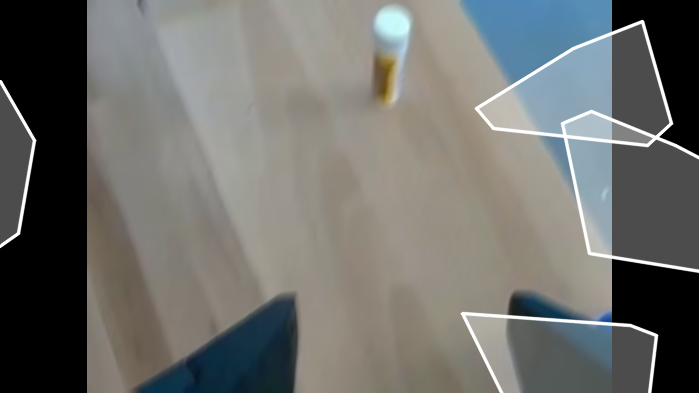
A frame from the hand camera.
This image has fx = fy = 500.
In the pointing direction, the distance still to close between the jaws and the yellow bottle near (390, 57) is 18 centimetres.
